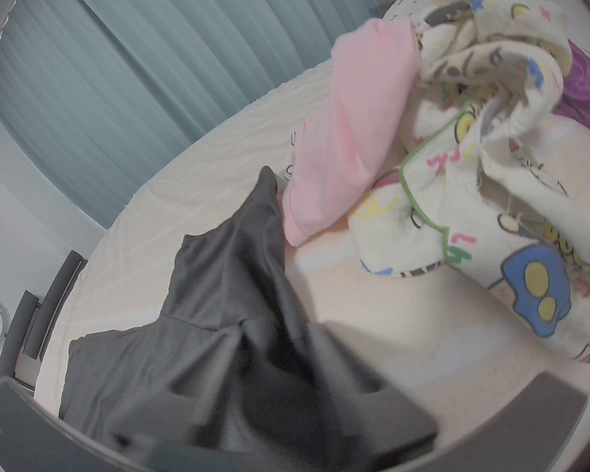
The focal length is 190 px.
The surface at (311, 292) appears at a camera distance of 11.3cm.
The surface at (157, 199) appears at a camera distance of 46.3cm.
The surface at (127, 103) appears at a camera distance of 85.4cm.
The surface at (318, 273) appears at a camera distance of 11.9cm.
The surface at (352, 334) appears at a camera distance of 9.0cm.
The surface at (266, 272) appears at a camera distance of 13.5cm.
